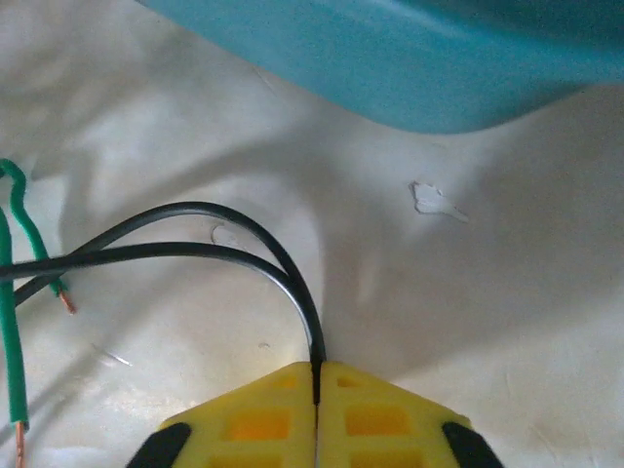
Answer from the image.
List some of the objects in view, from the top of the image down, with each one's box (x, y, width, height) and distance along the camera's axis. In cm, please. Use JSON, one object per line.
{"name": "green wire", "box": [0, 159, 67, 137], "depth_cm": 9.6}
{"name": "green wire", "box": [0, 210, 28, 220], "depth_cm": 9.5}

